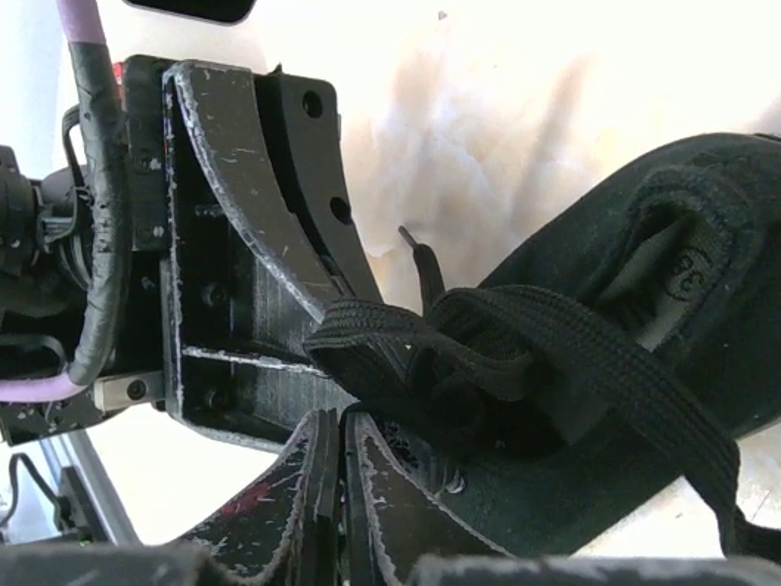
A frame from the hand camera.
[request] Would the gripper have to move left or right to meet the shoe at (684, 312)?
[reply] Right
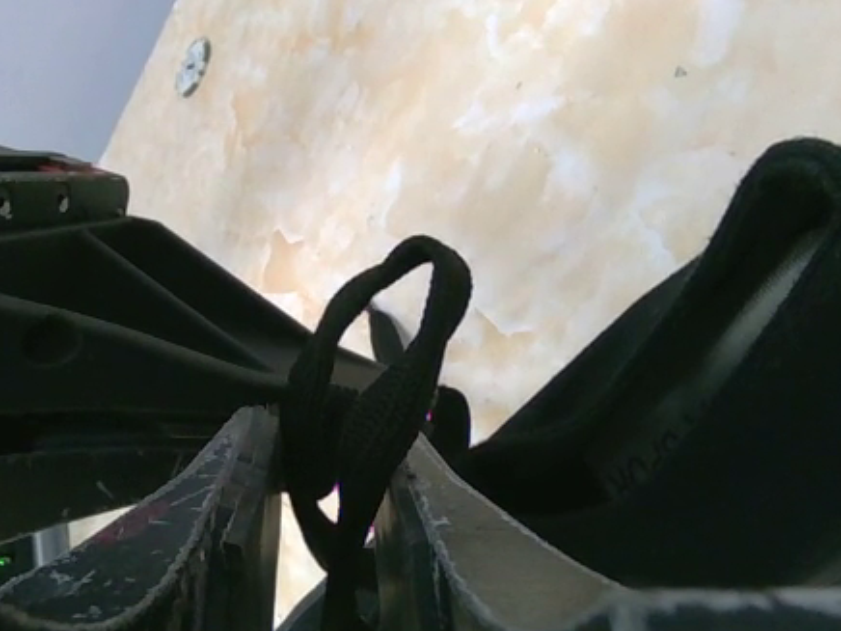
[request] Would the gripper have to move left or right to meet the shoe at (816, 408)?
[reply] Right
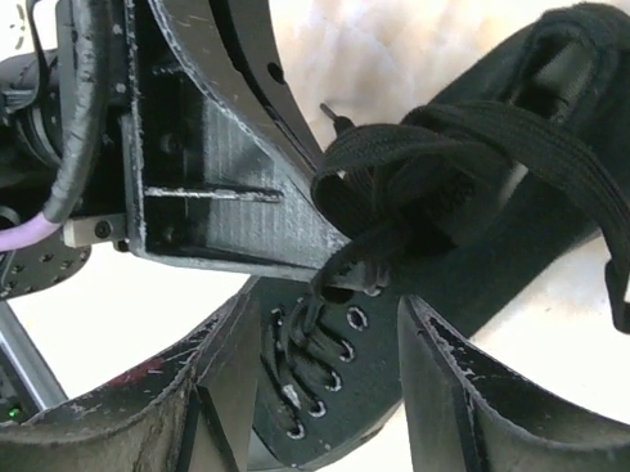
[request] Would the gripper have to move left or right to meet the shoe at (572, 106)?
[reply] Right
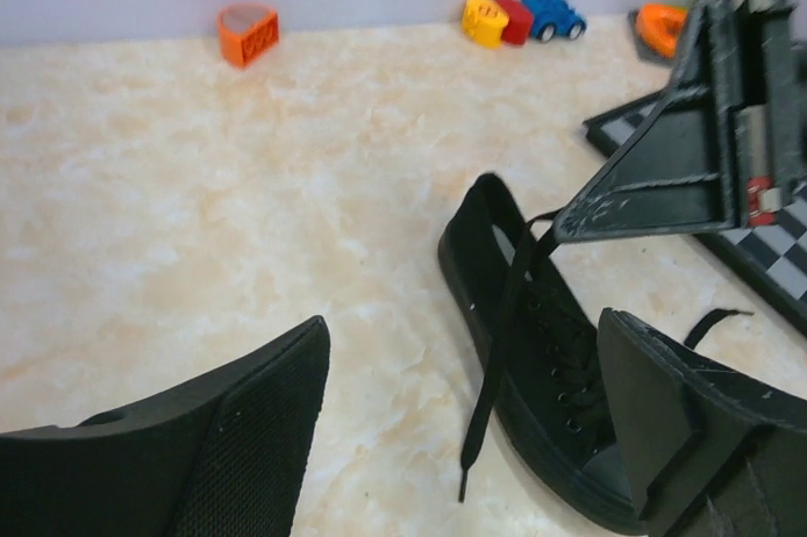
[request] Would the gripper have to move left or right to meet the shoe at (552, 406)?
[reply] Right
